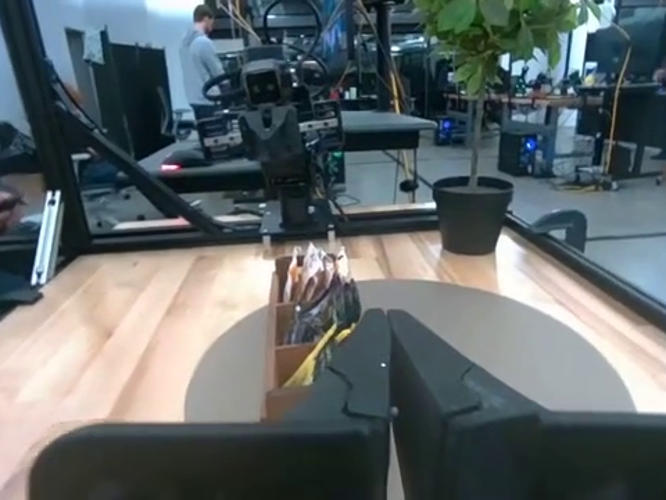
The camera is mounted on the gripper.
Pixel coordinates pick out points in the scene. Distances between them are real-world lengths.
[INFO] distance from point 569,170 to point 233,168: 14.2 feet
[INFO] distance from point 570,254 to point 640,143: 14.3 feet
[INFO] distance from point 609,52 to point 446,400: 16.8 feet
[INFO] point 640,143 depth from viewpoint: 13.3 feet
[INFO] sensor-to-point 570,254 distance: 2.0 feet
